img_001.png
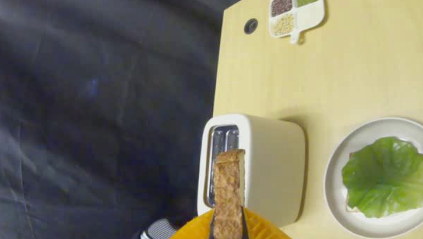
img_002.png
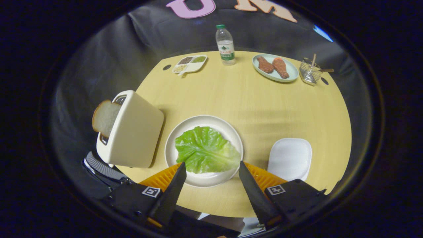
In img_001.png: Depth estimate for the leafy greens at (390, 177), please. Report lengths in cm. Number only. 25.9
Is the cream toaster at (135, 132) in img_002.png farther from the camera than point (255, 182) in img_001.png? No.
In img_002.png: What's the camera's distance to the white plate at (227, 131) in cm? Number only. 28.6
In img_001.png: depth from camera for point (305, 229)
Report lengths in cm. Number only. 38.9
